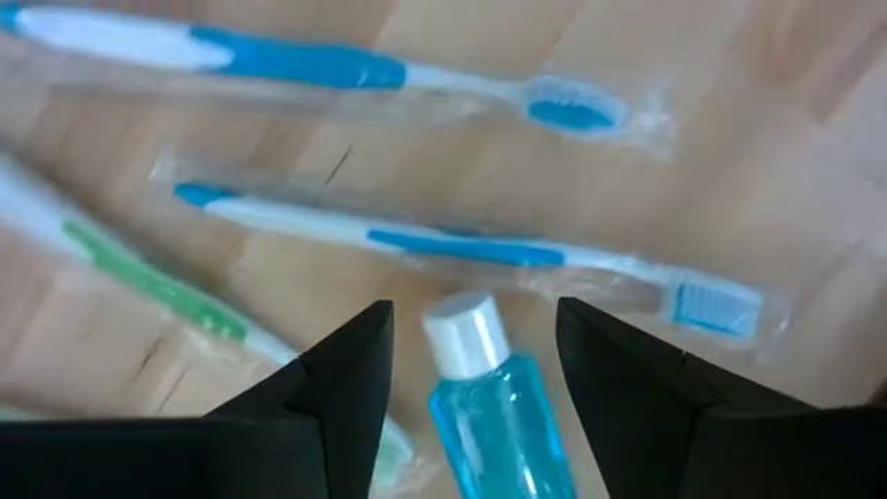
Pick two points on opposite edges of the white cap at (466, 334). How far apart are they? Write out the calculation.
Physical size: about 2.0 cm
Endpoints: (431, 346), (500, 324)
Apparent size = sqrt((500 - 431)^2 + (346 - 324)^2) = 72 px
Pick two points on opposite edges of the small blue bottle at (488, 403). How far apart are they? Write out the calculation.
Physical size: about 3.3 cm
Endpoints: (435, 421), (542, 387)
Apparent size = sqrt((542 - 435)^2 + (421 - 387)^2) = 112 px
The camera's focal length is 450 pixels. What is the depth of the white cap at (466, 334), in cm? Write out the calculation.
Depth = focal length * physical size / apparent size = 450 * 2.0 / 72 = 12.5 cm
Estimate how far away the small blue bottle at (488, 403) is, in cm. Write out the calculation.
Depth = focal length * physical size / apparent size = 450 * 3.3 / 112 = 13.3 cm
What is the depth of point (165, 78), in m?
0.133
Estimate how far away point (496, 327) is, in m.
0.126
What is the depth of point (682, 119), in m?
0.142
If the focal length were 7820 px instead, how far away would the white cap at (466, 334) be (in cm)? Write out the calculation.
Depth = focal length * physical size / apparent size = 7820 * 2.0 / 72 = 217.2 cm
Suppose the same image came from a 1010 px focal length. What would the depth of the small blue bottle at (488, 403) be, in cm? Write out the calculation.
Depth = focal length * physical size / apparent size = 1010 * 3.3 / 112 = 29.8 cm
